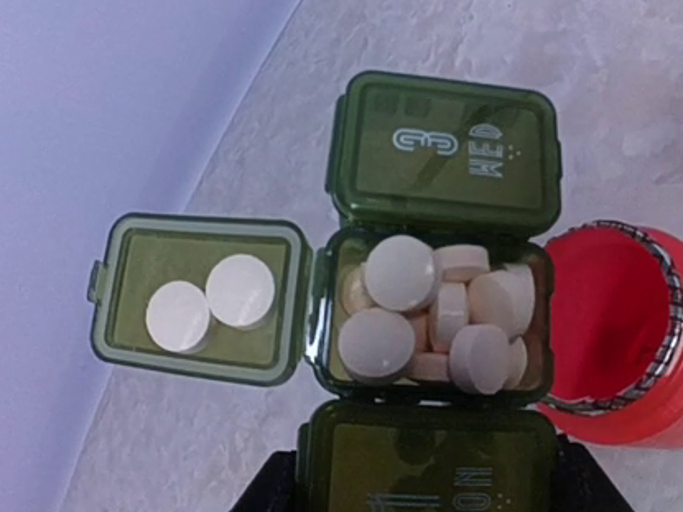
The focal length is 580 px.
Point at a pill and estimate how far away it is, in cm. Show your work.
Location: (377, 341)
Endpoints: (338, 345), (413, 345)
Size in pixels = 413 - 338 = 75 px
Real size ~ 1.2 cm
Depth = focal length * real size / size in pixels = 580 * 1.2 / 75 = 9.3 cm
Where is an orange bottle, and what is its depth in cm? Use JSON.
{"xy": [655, 351], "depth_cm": 10.4}
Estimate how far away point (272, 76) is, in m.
0.484
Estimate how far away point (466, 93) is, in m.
0.107
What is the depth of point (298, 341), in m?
0.094
